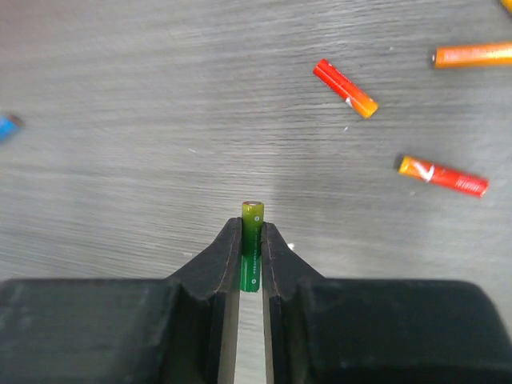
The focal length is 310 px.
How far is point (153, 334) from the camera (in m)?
0.033
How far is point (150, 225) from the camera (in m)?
0.246
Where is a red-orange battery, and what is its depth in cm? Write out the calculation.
Location: (346, 89)
Opposite edges: (317, 64), (373, 113)
Span in pixels = sqrt((373 - 317)^2 + (113 - 64)^2) = 74 px
True span: about 4.2 cm
Distance from the camera = focal length * true span / span in pixels = 310 * 4.2 / 74 = 17.6 cm
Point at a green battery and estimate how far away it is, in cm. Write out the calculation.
Location: (252, 223)
Opposite edges: (251, 292), (252, 202)
Span in pixels = sqrt((252 - 251)^2 + (292 - 202)^2) = 90 px
True span: about 4.3 cm
Distance from the camera = focal length * true span / span in pixels = 310 * 4.3 / 90 = 14.8 cm
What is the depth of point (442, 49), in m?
0.156
